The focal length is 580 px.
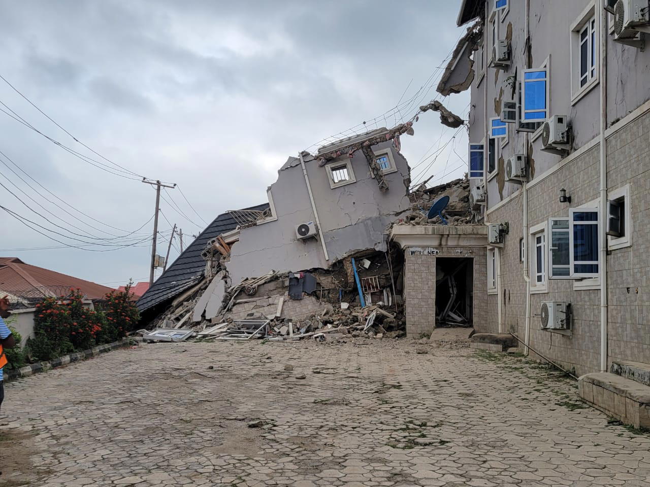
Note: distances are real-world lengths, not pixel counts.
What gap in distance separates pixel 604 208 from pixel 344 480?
634 cm

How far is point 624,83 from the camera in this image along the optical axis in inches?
331

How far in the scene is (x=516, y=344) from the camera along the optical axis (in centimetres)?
1415

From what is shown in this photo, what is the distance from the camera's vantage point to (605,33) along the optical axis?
9055 millimetres

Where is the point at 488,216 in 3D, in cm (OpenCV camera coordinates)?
(491, -80, 1725)

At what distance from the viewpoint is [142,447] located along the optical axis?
589 cm

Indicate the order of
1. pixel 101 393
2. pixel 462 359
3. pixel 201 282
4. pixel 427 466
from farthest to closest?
pixel 201 282
pixel 462 359
pixel 101 393
pixel 427 466

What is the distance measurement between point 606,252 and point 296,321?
13700 millimetres

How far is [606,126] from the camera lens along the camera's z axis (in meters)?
8.99

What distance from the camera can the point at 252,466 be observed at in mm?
5230

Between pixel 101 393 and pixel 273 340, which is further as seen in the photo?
pixel 273 340

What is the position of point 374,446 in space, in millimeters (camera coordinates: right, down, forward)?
(510, 2088, 5918)

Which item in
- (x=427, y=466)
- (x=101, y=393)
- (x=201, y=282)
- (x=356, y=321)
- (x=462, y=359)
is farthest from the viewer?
(x=201, y=282)

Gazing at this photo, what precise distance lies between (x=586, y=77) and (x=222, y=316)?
15.8m

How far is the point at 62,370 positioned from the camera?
40.1 feet

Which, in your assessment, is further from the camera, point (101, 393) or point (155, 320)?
point (155, 320)

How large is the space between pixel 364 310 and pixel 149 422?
1388 centimetres

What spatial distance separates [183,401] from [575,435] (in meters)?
5.26

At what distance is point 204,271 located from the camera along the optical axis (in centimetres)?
2455

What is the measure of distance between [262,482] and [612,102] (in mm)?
7594

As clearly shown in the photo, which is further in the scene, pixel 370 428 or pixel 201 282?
pixel 201 282

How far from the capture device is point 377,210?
73.5ft

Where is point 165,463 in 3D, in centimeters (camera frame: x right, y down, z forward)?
(-148, 204, 531)
